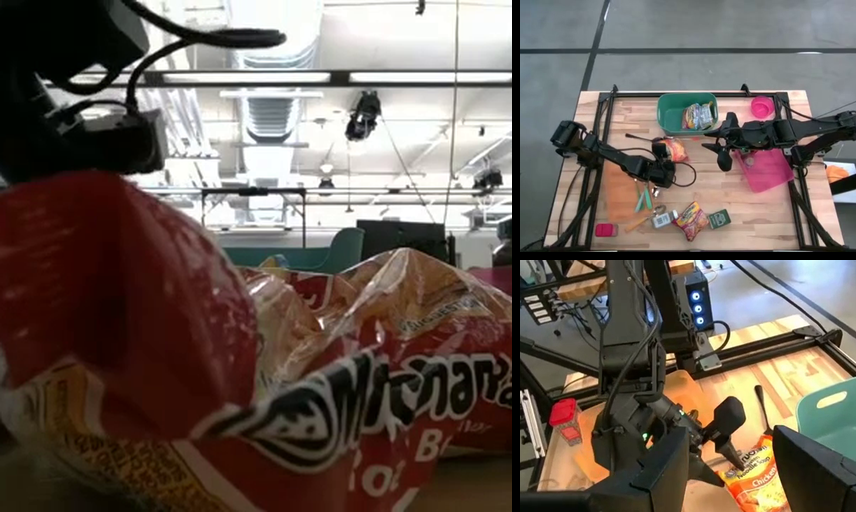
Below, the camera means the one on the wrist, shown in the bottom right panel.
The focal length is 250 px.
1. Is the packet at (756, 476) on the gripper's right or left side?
right
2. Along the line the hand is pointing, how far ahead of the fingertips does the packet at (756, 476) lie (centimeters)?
23.7
